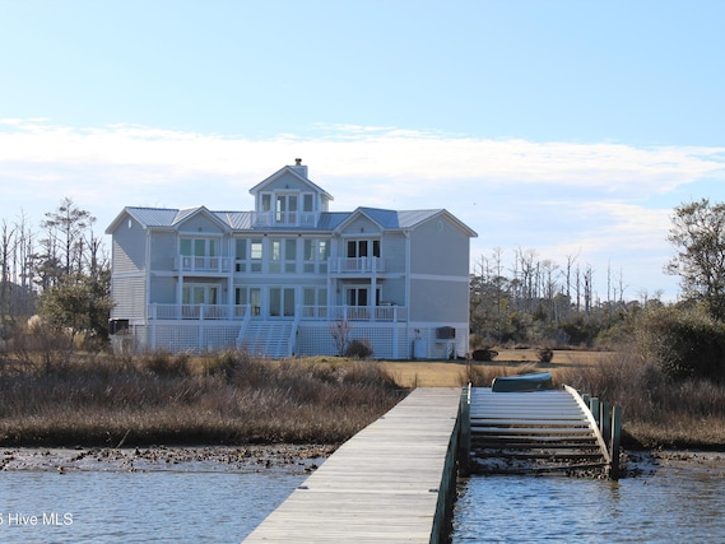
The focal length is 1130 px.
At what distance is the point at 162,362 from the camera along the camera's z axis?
34.2 metres

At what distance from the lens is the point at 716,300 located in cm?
5188

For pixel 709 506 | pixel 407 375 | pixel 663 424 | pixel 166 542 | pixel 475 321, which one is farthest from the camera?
pixel 475 321

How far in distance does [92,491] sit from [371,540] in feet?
33.3

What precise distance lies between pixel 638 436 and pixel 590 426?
268cm

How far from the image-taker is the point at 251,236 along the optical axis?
61510 mm

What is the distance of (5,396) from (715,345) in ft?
67.4

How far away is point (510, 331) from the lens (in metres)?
77.9

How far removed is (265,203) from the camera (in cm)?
6276

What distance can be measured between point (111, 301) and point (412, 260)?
1618 centimetres

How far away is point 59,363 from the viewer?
32390 mm

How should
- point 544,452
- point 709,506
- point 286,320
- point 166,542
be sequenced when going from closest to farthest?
point 166,542
point 709,506
point 544,452
point 286,320

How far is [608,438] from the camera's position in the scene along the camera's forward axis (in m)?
23.7

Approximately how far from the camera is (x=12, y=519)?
56.0ft

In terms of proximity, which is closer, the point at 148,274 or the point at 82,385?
the point at 82,385

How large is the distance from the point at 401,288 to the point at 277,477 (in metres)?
38.4

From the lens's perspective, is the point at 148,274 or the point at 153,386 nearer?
the point at 153,386

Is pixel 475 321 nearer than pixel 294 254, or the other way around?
pixel 294 254

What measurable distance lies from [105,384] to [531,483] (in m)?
13.7

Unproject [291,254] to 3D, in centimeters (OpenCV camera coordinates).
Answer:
(-388, -97, 6138)

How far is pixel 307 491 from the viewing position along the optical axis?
13.7 metres

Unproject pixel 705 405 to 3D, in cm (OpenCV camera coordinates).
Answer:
(915, 357, 3009)

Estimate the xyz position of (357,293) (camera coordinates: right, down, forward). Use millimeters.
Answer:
(-276, 1174, 61126)
